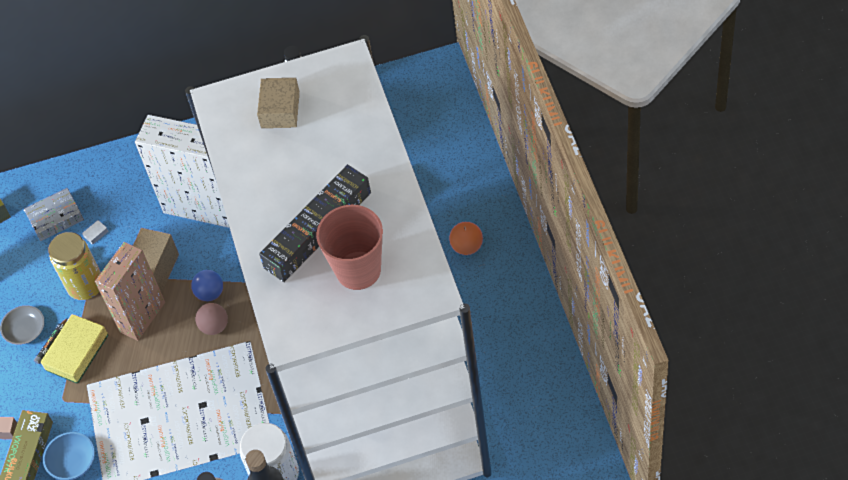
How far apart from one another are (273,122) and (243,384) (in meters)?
0.603

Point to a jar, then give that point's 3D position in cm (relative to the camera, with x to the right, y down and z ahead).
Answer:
(74, 265), at (-61.7, 4.5, 295.2)

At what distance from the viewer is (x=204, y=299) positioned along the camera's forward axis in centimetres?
299.6

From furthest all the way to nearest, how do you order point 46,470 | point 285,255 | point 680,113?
point 680,113 → point 46,470 → point 285,255

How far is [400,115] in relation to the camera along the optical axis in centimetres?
321.0

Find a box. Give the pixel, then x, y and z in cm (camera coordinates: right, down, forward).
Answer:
(180,170), at (-43.4, -12.4, 298.1)

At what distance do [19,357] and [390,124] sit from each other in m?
0.916

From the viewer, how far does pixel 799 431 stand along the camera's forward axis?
12.234 ft

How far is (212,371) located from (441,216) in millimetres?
507

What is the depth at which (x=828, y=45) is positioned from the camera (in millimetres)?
4294

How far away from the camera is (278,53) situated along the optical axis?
3.350m

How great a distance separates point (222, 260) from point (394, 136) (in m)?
0.685

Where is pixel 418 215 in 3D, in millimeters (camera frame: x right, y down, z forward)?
(-8, -35, 2419)

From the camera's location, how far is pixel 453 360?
2.444 m

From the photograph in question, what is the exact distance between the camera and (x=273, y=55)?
3.351 metres

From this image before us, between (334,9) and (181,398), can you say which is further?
(334,9)

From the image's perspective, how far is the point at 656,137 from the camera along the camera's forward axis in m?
4.188

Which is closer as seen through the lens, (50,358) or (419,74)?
(50,358)

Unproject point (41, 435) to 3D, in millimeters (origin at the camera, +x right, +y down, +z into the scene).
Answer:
(-657, 336, 2874)
